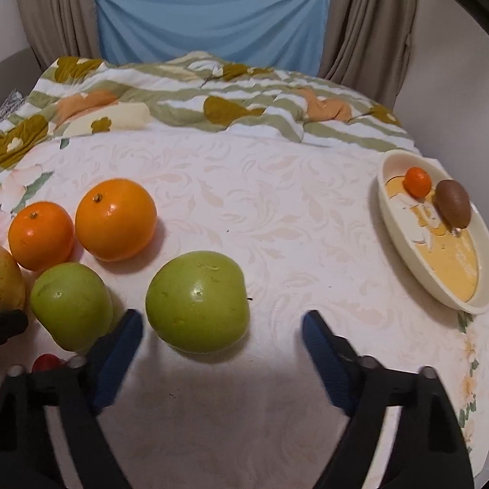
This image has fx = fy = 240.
(1) I'm about to grab the green apple at x=197, y=300. How wide is it? In centimetres, please.
Solution: 5.0
(2) Along the viewing direction, how far away is the green apple at x=197, y=300? In centimetres, please.
Solution: 10.2
